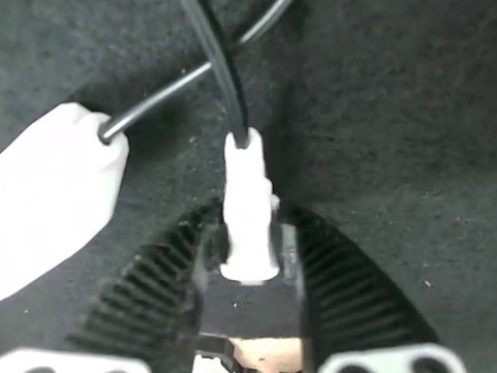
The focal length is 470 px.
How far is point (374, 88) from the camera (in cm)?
10.4
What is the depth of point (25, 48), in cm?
10.2
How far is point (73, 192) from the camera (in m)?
0.10
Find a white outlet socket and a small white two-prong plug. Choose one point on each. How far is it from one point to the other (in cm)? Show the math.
White outlet socket: pixel (33, 203), depth ≈ 10.0 cm
Small white two-prong plug: pixel (247, 183), depth ≈ 10.9 cm
Difference across the image ≈ 4.5 cm
Depth difference = 10.9 - 10.0 = 0.9 cm
Straight-line distance = √(difference across the image² + depth difference²) = √(4.5² + 0.9²) = 4.6 cm
